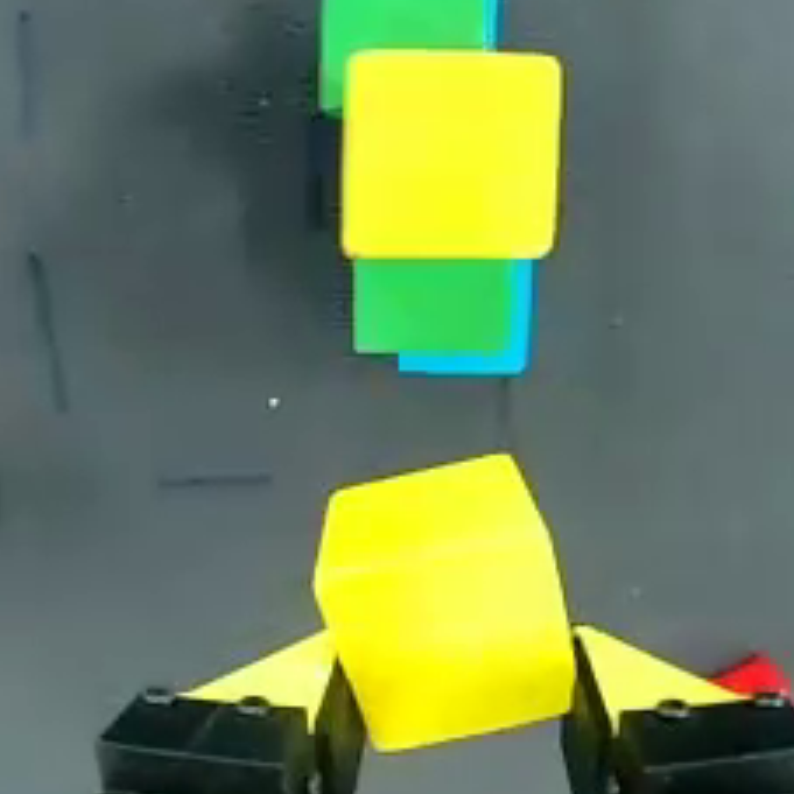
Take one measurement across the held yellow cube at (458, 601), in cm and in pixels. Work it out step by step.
Real size ~ 3.1 cm
Edge pixels: (325, 635), (559, 576)
Size in pixels = sqrt((559 - 325)**2 + (635 - 576)**2) = 241 px
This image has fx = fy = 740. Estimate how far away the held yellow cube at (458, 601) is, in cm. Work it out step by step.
Distance = focal length * real size / size in pixels = 740 * 3.1 / 241 = 9.5 cm
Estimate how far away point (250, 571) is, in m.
0.21
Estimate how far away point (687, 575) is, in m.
0.23
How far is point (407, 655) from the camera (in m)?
0.09
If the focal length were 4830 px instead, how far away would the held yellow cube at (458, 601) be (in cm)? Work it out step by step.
Distance = focal length * real size / size in pixels = 4830 * 3.1 / 241 = 62.1 cm
